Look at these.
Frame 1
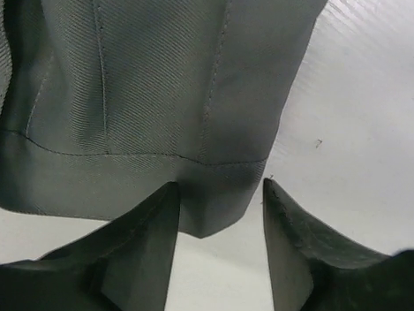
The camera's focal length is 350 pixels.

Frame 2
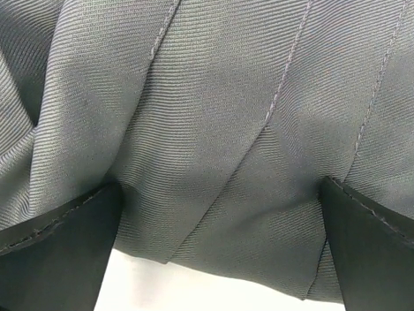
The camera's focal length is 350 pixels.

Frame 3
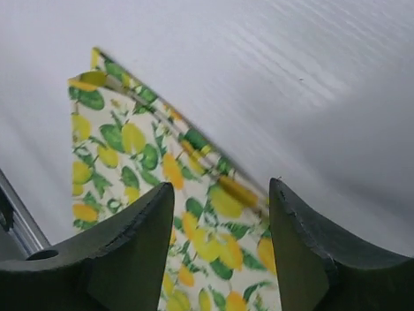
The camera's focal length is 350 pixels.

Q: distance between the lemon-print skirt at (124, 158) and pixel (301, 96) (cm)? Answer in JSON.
{"value_cm": 15.1}
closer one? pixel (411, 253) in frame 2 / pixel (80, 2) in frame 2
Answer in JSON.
{"value": "pixel (411, 253) in frame 2"}
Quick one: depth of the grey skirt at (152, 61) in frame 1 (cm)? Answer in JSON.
{"value_cm": 12.2}
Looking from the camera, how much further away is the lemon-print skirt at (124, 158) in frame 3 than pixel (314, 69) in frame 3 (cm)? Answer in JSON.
{"value_cm": 11.7}
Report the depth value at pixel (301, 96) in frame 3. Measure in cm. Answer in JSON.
{"value_cm": 15.1}
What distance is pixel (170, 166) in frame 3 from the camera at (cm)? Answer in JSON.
{"value_cm": 22.2}
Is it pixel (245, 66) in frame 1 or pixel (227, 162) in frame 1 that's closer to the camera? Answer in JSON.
{"value": "pixel (245, 66) in frame 1"}
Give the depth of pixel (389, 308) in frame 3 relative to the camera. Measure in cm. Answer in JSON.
{"value_cm": 4.2}
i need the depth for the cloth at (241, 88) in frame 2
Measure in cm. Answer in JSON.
{"value_cm": 12.4}
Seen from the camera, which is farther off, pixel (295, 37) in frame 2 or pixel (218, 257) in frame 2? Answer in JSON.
{"value": "pixel (218, 257) in frame 2"}
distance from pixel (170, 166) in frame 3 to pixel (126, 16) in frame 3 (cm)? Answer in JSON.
{"value_cm": 9.7}
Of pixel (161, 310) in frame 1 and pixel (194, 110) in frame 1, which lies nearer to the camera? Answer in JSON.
{"value": "pixel (161, 310) in frame 1"}
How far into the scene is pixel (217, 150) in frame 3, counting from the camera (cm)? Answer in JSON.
{"value_cm": 19.8}
